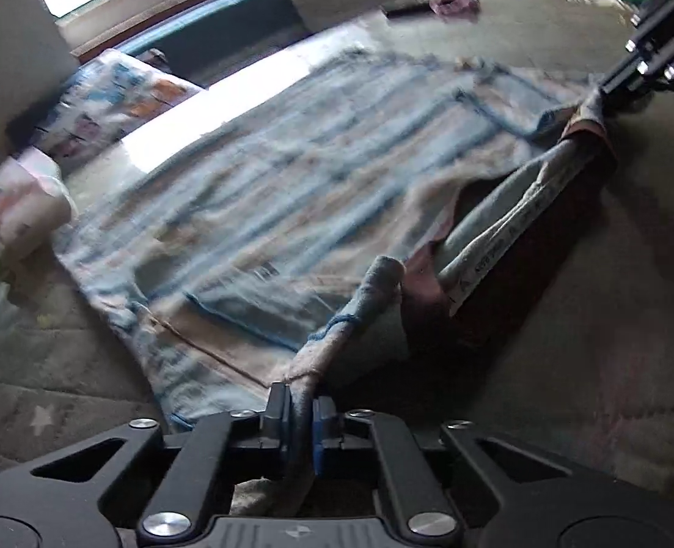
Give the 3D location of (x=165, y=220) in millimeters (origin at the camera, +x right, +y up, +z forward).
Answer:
(-137, 44, 347)

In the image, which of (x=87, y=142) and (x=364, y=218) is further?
(x=87, y=142)

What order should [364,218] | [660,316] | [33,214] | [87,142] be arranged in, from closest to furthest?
[660,316] < [364,218] < [33,214] < [87,142]

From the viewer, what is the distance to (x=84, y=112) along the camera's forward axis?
4.530 ft

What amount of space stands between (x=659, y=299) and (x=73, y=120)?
170.4cm

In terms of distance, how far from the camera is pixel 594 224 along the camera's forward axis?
223mm

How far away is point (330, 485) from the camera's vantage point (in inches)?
6.19

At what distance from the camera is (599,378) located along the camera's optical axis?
16.2 cm

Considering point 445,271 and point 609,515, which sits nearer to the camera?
point 609,515

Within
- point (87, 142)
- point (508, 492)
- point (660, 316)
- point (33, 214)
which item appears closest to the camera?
point (508, 492)

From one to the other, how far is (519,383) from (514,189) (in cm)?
10.3

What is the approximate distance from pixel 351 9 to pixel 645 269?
2110 millimetres

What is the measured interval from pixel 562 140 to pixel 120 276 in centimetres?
30.3

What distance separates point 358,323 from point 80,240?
325 millimetres

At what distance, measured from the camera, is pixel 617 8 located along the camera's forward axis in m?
0.502

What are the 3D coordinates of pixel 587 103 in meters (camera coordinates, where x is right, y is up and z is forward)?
(0.167, 0.112, 0.253)

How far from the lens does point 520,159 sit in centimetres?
27.4

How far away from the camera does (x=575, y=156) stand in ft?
0.746

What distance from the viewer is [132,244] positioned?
13.40 inches

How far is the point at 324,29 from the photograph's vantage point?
1920 mm

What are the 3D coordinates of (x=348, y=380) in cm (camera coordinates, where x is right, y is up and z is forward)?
(0.5, -4.4, 18.4)

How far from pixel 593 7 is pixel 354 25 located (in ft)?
1.314

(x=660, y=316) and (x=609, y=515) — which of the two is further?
(x=660, y=316)
